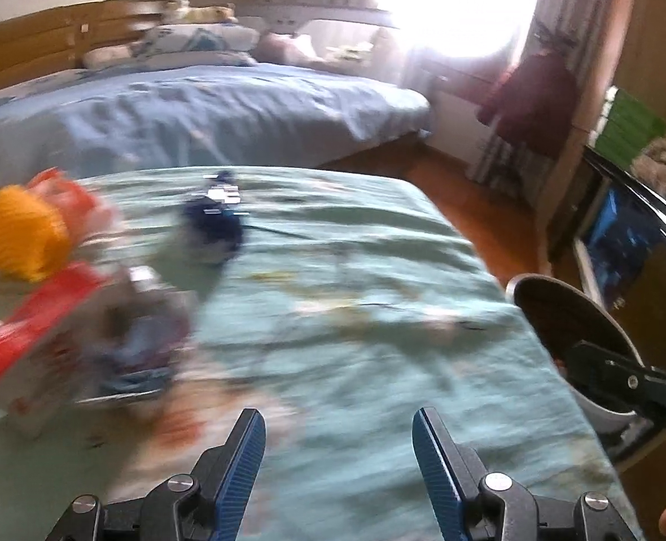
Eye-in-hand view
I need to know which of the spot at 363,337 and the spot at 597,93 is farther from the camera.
The spot at 597,93.
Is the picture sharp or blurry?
Blurry, as if from motion
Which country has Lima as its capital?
Peru
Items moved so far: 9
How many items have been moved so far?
So far, 9 items have been moved.
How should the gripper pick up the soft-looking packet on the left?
Gently, without squeezing hard
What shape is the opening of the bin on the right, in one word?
Round
